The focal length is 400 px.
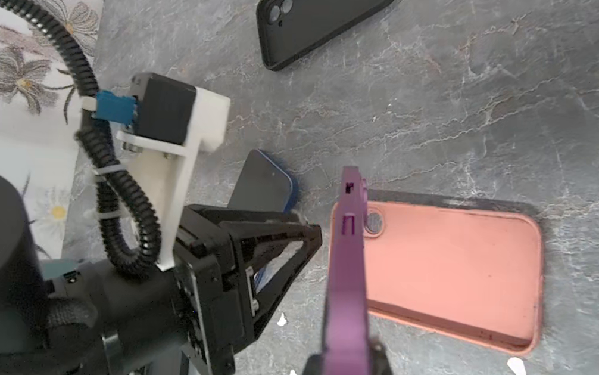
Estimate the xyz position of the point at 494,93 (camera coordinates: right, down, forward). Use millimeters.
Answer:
(127, -57, 247)

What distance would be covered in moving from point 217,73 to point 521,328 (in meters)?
0.37

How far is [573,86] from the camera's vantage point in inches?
8.51

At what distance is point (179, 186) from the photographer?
0.22 m

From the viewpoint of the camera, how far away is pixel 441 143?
27.0 centimetres

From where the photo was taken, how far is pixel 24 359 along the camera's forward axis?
0.17 m

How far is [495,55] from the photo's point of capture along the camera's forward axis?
0.25 meters

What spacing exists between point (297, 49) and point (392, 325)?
0.23 m

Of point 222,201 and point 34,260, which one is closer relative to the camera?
point 34,260

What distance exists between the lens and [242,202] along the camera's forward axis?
39.5 cm

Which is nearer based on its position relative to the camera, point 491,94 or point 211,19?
point 491,94

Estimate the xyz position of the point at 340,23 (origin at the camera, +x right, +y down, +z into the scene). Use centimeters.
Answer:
(3.6, -13.0, 33.0)

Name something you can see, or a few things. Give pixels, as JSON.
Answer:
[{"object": "phone", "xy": [346, 263]}]

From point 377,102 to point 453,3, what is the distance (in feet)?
0.28

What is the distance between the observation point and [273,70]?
15.22 inches

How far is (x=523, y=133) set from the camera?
9.22 inches

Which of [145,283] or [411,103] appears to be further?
[411,103]

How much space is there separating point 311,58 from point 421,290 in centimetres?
20.9
